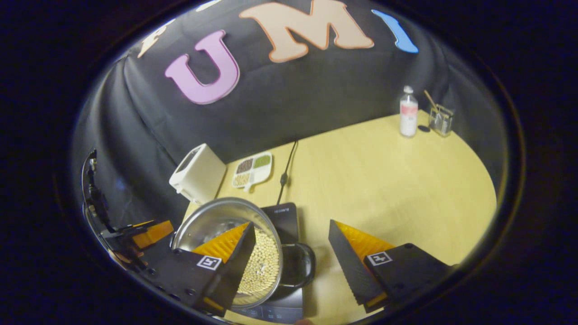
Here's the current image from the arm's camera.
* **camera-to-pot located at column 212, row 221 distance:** 281 mm
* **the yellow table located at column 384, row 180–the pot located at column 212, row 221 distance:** 429 mm
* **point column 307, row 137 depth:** 544 mm
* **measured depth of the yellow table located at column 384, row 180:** 304 mm
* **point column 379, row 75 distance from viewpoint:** 334 mm
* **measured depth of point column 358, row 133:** 474 mm
